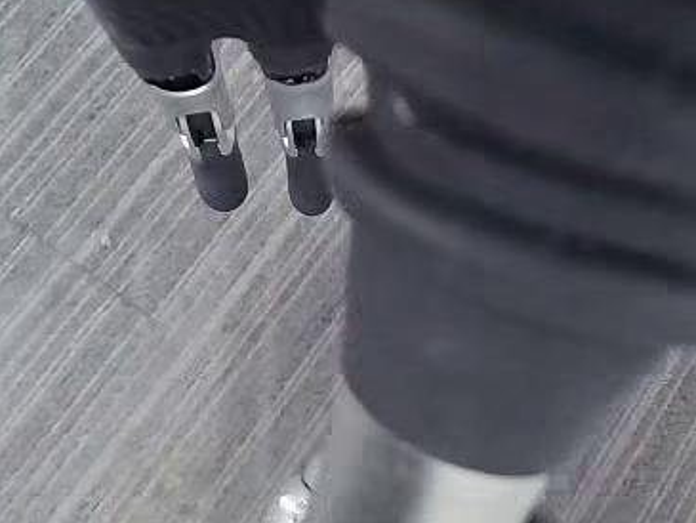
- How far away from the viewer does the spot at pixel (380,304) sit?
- Approx. 7.6 cm.
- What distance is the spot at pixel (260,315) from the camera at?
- Approx. 55.2 cm.
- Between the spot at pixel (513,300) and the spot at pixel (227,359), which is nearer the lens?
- The spot at pixel (513,300).
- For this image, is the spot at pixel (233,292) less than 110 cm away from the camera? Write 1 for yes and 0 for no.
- 1
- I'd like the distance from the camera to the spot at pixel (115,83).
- Approx. 58.1 cm.
